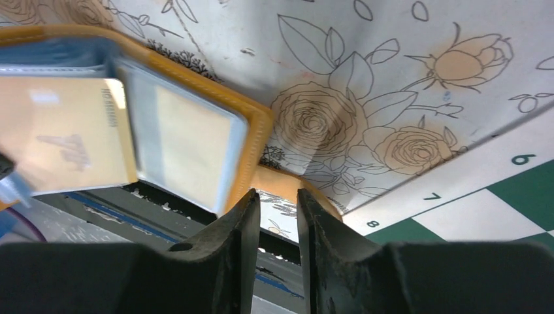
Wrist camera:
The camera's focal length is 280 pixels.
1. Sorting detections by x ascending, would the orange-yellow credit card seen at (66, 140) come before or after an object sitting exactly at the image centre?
before
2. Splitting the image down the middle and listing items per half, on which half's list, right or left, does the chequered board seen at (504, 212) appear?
right
